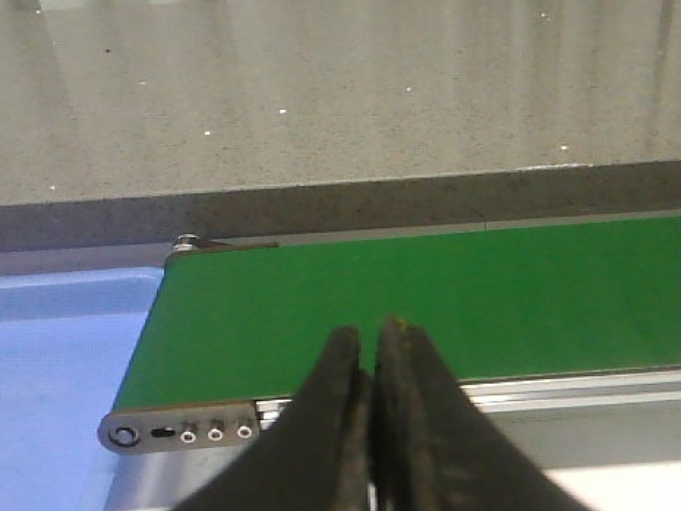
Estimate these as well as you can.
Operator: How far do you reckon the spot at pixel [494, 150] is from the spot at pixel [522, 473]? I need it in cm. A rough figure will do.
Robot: Just about 50 centimetres.
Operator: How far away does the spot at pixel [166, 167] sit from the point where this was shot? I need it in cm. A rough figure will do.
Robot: Looks like 58 centimetres.
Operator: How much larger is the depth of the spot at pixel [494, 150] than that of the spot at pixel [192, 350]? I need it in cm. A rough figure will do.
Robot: Around 14 centimetres deeper.
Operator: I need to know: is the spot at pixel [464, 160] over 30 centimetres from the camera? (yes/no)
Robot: Yes.
